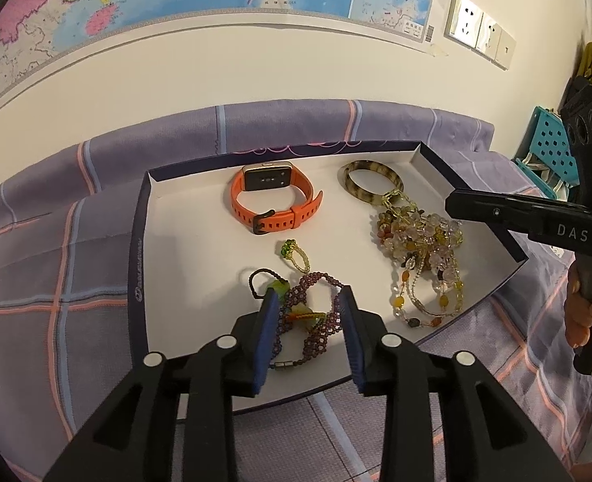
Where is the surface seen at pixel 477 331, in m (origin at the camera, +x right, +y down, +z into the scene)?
(0.137, 0.071, 0.146)

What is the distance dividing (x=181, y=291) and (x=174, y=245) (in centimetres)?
4.0

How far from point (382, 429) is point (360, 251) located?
5.01 inches

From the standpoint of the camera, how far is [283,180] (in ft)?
0.698

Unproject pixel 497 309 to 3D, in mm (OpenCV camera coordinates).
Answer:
(171, 61, 157)

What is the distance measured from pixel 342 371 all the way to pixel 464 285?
12.6 centimetres

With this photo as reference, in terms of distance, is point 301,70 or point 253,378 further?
point 301,70

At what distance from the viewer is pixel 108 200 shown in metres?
0.189

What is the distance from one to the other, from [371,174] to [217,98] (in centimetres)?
19.1

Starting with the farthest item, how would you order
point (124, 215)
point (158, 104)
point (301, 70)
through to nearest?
point (301, 70) > point (158, 104) > point (124, 215)

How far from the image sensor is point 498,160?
34.0 centimetres

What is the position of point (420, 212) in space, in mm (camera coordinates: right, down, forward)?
(113, -25, 207)

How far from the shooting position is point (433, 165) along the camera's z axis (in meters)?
0.251

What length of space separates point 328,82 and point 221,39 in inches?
5.68

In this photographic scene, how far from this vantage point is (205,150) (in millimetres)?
253

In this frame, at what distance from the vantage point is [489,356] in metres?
0.132

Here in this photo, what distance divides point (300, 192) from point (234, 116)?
0.395 ft

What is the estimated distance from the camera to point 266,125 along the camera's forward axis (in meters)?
0.261

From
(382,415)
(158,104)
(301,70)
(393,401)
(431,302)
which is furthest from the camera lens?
(301,70)

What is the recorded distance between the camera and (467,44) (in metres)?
0.248

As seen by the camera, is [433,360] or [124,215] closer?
[433,360]

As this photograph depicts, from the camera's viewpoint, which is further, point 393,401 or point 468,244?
point 468,244

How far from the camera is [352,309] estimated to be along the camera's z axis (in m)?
0.100
